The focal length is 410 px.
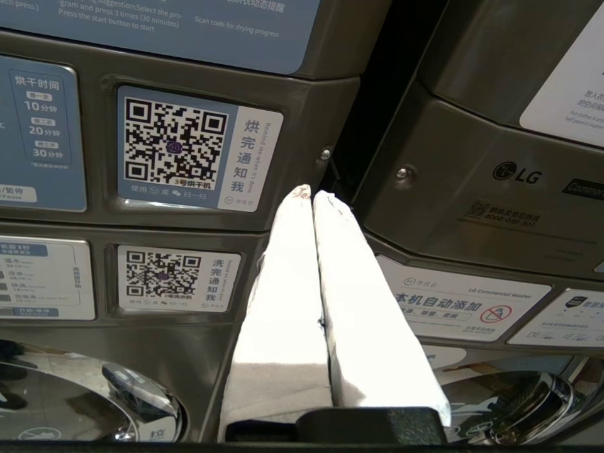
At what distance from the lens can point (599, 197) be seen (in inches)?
13.50

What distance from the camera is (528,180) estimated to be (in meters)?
0.322

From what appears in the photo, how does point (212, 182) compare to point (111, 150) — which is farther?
point (212, 182)

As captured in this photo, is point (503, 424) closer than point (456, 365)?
No

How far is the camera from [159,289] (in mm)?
361

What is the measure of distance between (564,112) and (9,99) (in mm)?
336

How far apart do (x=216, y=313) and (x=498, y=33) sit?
31.9 cm

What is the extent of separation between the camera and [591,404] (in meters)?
0.765

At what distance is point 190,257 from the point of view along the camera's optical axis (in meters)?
0.339

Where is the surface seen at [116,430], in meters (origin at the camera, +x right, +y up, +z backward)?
(-0.268, -0.295, -0.581)

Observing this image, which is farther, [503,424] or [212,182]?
[503,424]

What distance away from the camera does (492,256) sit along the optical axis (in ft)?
1.259

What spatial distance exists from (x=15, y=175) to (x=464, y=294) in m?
0.393

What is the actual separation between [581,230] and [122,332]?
1.394ft

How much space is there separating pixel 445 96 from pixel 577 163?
114mm

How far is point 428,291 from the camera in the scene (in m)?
0.414

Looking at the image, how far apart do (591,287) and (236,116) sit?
40.1cm

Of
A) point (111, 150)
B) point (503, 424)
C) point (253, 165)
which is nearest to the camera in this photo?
point (111, 150)

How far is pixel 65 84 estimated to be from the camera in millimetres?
217

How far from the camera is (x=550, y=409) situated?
2.505 ft

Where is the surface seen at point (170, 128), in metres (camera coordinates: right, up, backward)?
(-0.081, 0.060, -0.253)

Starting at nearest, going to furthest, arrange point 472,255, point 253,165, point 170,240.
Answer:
point 253,165, point 170,240, point 472,255

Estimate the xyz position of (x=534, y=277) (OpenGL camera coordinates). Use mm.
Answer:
(224, -49, -415)
